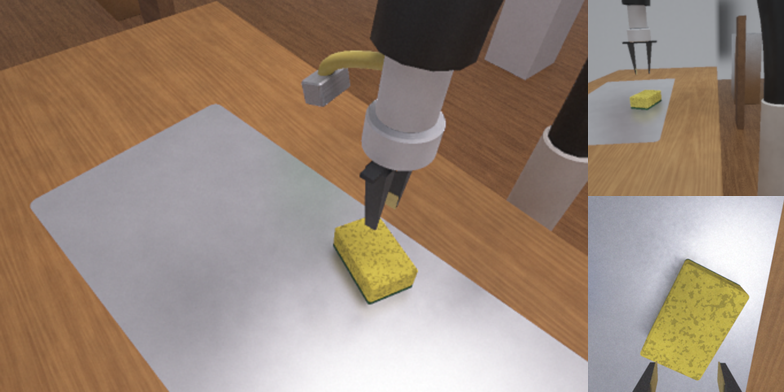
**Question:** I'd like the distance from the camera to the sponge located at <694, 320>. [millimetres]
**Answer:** Approx. 189 mm

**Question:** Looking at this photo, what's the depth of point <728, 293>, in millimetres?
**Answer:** Approx. 181 mm

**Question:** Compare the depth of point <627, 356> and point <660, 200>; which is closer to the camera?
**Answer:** Point <660, 200>

